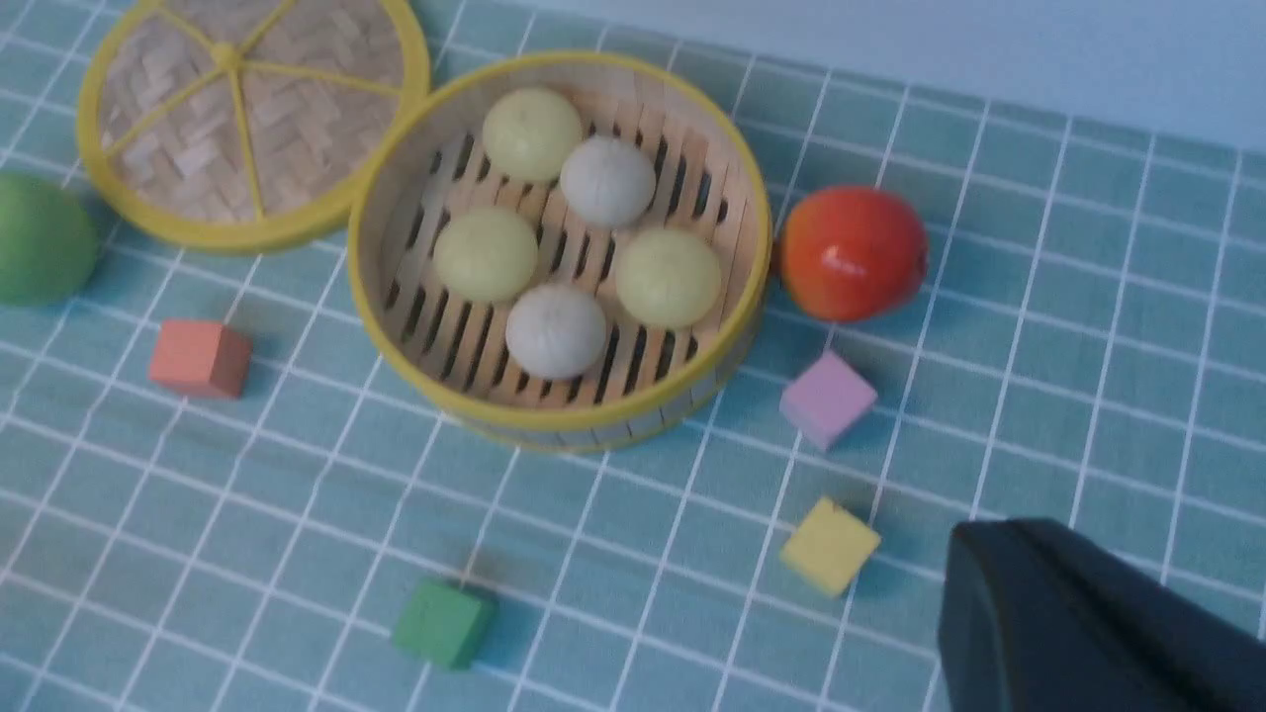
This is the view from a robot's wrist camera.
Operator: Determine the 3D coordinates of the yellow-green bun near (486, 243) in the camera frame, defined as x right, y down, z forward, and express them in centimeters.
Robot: (-8.7, -6.8, 47.3)
